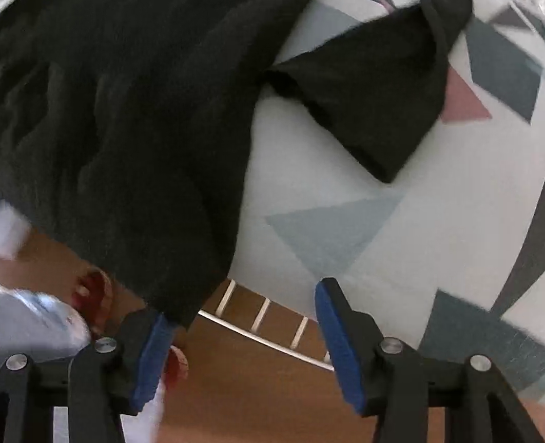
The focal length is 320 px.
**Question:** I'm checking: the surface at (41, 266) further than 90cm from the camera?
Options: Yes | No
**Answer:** No

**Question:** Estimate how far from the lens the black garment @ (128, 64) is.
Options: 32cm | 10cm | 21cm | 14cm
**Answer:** 14cm

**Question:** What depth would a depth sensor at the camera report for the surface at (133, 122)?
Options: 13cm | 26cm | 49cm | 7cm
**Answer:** 13cm

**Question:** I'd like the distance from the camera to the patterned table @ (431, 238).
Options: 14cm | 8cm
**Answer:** 14cm

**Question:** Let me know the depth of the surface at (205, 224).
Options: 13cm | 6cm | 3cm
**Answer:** 13cm

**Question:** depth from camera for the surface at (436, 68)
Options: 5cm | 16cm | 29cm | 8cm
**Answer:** 16cm

